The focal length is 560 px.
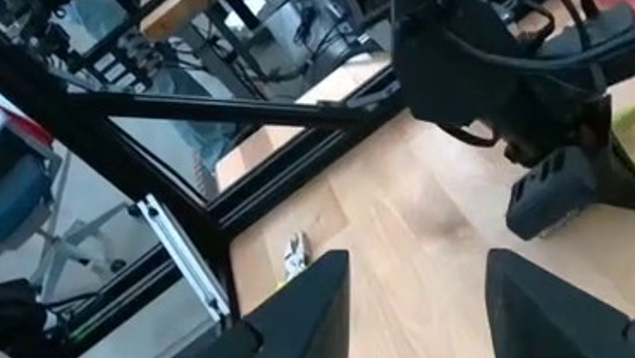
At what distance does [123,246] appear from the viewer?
9.366ft

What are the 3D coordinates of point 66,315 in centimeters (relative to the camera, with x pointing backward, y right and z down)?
(-72.1, -30.8, 16.9)

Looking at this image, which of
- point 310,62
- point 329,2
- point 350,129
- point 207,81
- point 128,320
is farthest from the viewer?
point 329,2

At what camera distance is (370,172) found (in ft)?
1.923

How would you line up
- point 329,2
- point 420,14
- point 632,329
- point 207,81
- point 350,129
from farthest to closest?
point 329,2, point 207,81, point 350,129, point 420,14, point 632,329

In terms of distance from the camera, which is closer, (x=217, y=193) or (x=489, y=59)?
(x=489, y=59)

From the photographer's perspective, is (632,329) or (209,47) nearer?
(632,329)

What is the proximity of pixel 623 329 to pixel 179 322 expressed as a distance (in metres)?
0.603

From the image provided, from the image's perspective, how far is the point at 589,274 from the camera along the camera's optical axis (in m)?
0.364

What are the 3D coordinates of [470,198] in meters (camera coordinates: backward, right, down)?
(-0.476, 0.133, 0.017)

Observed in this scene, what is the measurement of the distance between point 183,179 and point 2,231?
7.177ft

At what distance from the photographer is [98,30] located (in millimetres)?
1878

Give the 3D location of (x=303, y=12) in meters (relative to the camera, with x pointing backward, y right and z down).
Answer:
(-3.032, -0.067, -0.895)

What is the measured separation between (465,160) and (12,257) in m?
2.947

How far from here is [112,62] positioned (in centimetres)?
184.9

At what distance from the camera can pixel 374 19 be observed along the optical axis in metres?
0.331

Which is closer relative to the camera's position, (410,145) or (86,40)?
(410,145)

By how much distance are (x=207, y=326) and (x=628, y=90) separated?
45.7 cm

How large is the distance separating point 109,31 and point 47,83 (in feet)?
4.833

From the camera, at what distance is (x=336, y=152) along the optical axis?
0.637 meters

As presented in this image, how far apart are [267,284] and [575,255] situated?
11.96 inches

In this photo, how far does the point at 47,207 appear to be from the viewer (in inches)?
104.34

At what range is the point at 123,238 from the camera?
2.909 metres
